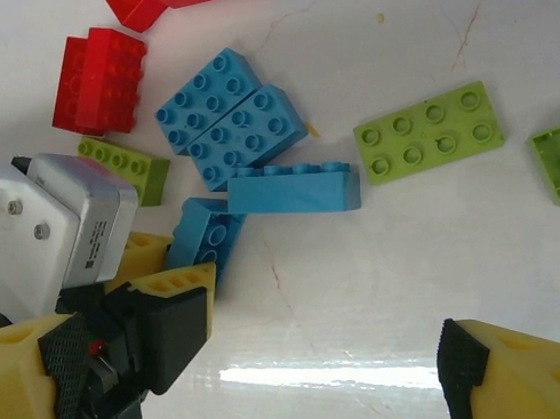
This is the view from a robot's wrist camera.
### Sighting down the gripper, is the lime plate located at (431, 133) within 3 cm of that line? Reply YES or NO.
NO

